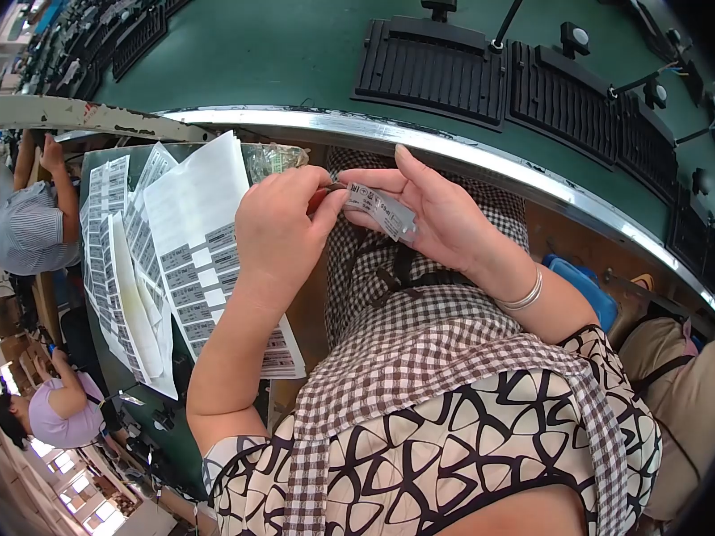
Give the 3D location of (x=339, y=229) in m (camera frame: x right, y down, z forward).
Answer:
(-0.031, -0.067, 0.472)

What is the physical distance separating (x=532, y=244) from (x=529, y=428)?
1.156 metres

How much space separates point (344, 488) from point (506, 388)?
127 millimetres

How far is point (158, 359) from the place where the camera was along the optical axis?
0.358m

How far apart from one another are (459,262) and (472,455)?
0.518ft

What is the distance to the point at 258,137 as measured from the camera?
0.421 meters

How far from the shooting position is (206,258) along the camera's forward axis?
0.317m

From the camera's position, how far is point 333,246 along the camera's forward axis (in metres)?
0.480

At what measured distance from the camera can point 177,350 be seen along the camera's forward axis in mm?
365

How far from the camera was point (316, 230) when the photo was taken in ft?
0.736

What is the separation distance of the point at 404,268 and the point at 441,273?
0.051 meters

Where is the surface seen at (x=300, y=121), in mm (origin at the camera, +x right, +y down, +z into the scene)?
(-67, -178, 295)

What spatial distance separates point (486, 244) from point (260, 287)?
0.621 feet

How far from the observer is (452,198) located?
203mm

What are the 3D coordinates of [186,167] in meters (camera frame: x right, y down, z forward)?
(-0.225, -0.134, 0.294)

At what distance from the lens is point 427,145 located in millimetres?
279

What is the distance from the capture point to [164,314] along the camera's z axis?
0.361 m
